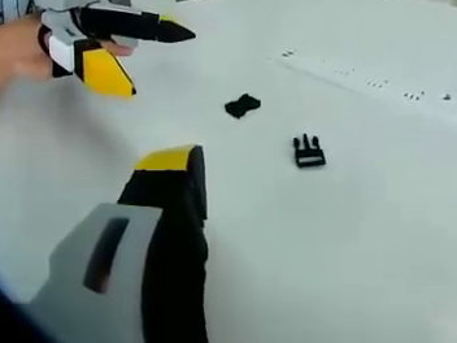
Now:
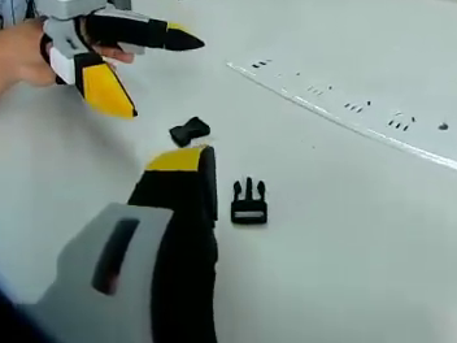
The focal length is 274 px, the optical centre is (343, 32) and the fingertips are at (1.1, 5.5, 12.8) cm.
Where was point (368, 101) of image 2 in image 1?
[385, 80]
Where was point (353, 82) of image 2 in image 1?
[370, 67]
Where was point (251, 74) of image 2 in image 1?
[283, 61]
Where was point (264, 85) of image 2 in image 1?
[296, 69]
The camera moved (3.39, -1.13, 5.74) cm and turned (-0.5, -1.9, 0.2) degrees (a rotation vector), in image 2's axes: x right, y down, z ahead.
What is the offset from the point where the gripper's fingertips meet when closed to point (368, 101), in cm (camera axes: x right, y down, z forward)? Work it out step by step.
Same point in image 1: (385, 80)
Lens distortion: small
Corrected for the turn = (385, 80) rotated by (0.5, 1.9, -0.2) degrees = (394, 78)
Shift in x = 394 - 368 = 26 px
Pixels from centre = 394 - 343 = 51 px
Depth = (focal length · move right - pixels from centre · move ahead) / shift = (274 · 3.39 - 51 · 5.74) / 26 = (928.86 - 292.74) / 26 = 636.12 / 26 = 24.5 cm
Right of the camera ≈ 2.3 cm
Down from the camera ≈ 6.4 cm
Offset = (right, down, depth) - fingertips = (2.3, 6.4, 24.5) - (1.1, 5.5, 12.8) = (1.2, 0.9, 11.7) cm
Would the fingertips close on that exact spot? no
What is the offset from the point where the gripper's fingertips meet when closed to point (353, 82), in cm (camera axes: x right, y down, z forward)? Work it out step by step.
Same point in image 1: (370, 67)
Lens distortion: small
Corrected for the turn = (370, 67) rotated by (0.5, 1.9, -0.2) degrees = (379, 65)
Shift in x = 379 - 353 = 26 px
Pixels from centre = 379 - 343 = 36 px
Depth = (focal length · move right - pixels from centre · move ahead) / shift = (274 · 3.39 - 36 · 5.74) / 26 = (928.86 - 206.64) / 26 = 722.22 / 26 = 27.8 cm
Right of the camera = (x - centre x) · depth / focal length = (353 - 343) · 27.8 / 274 = 1.0 cm
Down from the camera = (y - centre y) · depth / focal length = (82 - 32) · 27.8 / 274 = 5.1 cm
Offset = (right, down, depth) - fingertips = (1.0, 5.1, 27.8) - (1.1, 5.5, 12.8) = (-0.1, -0.4, 15.0) cm
Would the fingertips close on that exact spot? no
